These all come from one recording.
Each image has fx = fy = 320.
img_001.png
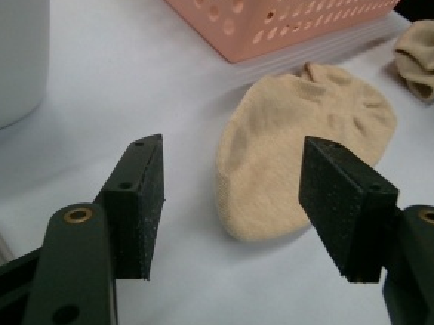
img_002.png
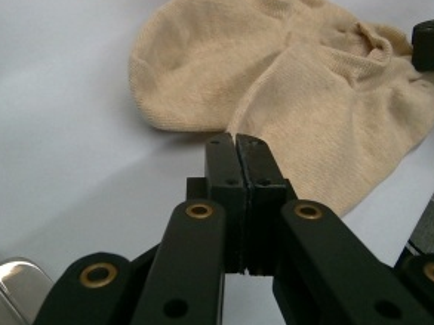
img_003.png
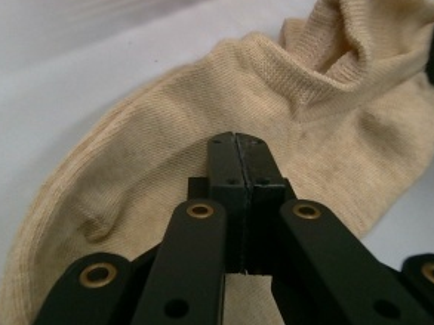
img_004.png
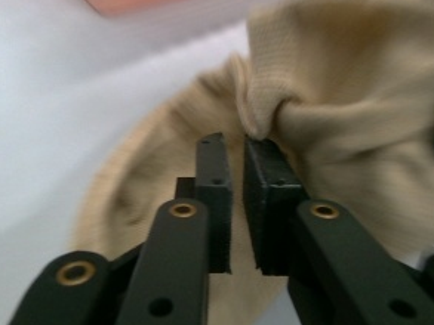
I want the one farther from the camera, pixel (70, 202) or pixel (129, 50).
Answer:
pixel (129, 50)
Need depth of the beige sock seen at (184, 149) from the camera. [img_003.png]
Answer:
3.9 in
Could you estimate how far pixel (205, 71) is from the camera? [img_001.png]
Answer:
8.1 in
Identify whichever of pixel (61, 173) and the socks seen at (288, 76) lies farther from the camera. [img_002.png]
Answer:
the socks seen at (288, 76)
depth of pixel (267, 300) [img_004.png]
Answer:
4.3 in
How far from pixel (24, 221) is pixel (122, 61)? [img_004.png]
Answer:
3.4 in
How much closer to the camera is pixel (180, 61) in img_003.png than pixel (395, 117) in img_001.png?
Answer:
3.9 in
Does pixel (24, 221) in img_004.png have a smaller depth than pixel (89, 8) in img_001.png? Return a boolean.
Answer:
true
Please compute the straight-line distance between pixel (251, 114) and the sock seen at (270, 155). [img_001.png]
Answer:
1.0 in
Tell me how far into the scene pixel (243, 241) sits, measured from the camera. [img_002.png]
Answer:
2.4 in
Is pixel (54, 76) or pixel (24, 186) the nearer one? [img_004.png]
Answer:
pixel (24, 186)
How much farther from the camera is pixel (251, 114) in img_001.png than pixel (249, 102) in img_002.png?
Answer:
1.3 in
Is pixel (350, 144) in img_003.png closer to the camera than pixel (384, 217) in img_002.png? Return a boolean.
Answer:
true
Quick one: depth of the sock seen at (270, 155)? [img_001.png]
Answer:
6.8 in
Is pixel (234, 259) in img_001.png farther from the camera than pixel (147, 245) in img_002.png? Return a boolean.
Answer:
true
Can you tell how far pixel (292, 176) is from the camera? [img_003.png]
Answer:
4.4 in
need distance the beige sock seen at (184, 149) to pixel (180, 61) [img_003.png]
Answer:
2.1 in
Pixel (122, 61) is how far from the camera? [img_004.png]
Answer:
6.0 in
